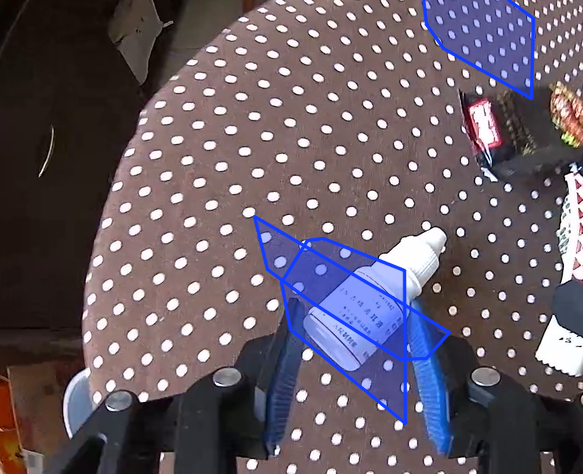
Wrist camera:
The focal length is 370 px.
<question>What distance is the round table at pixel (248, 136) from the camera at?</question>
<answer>The depth is 15.7 cm.</answer>
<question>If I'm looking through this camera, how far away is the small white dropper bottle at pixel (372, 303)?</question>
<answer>It's about 11.2 cm away.</answer>
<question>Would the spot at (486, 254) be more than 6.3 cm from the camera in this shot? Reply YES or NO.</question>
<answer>YES</answer>
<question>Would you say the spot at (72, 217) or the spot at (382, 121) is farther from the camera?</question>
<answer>The spot at (72, 217) is more distant.</answer>
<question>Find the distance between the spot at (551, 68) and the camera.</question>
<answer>It's about 16.5 cm away.</answer>
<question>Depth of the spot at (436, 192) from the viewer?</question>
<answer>That's 15.1 cm.</answer>
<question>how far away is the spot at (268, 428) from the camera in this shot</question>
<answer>It's 6.9 cm away.</answer>
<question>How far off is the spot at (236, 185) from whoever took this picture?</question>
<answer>Approximately 15.3 cm.</answer>
